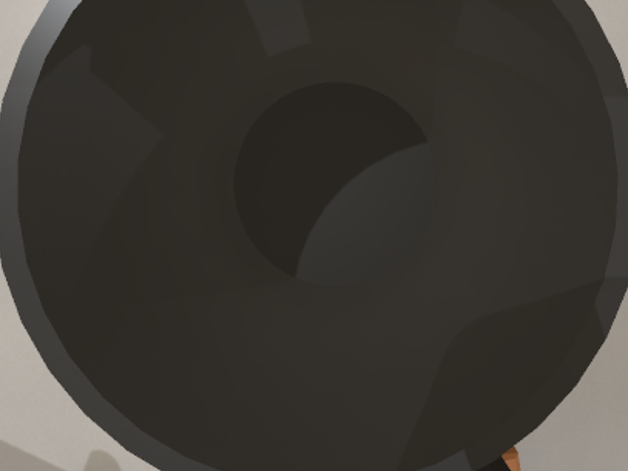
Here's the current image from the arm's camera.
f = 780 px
### How far is the cup at (317, 186) from where the picture was taken in inches? A rough figure will do. Leave out the unit.
7

### How far is pixel (218, 233) from where the picture was taken in inches? A rough figure will do. Leave out the unit.
7

### How far is pixel (227, 45) from where the picture was taken in inches? A rough figure will do. Leave out the unit.
5

### How far is pixel (219, 181) from where the picture was taken in inches? A rough figure will do. Leave out the unit.
7

### How far is pixel (368, 237) from where the picture was taken in inches? A rough figure will do. Leave out the unit.
7

### How far is pixel (452, 19) from where the picture was taken in inches? A rough figure will do. Leave out the unit.
5

### i need the depth for pixel (275, 215)
Report lengths in inches. A rough figure will do. Leave out the unit.
7

### How far back from the lens is pixel (341, 158) in inches? A rough figure will do. Leave out the unit.
7

